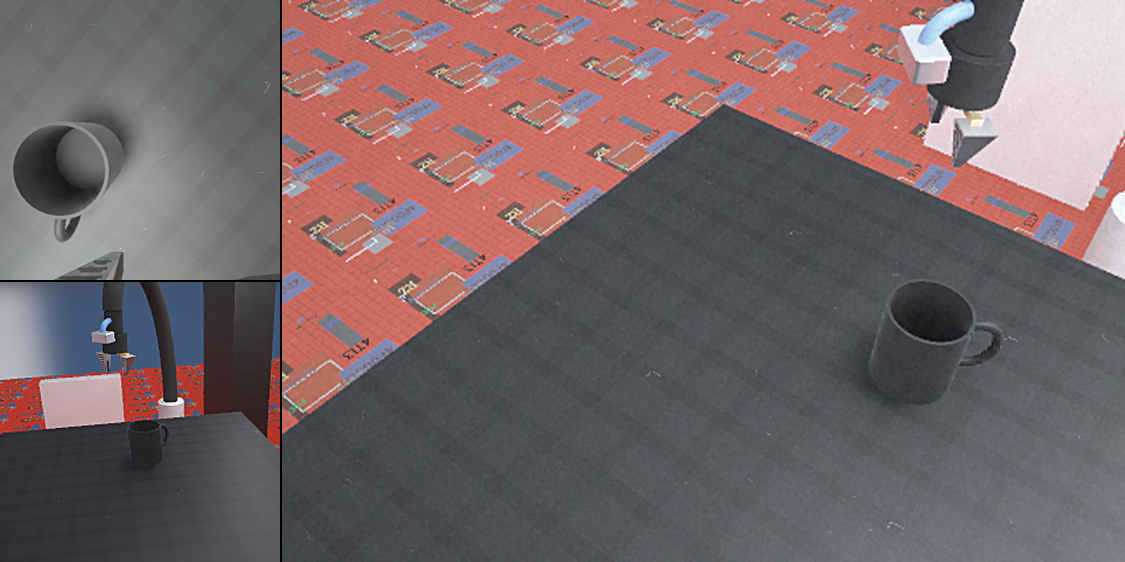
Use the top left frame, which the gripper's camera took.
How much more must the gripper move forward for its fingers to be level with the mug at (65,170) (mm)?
205 millimeters

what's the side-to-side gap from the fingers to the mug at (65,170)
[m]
left: 0.131 meters

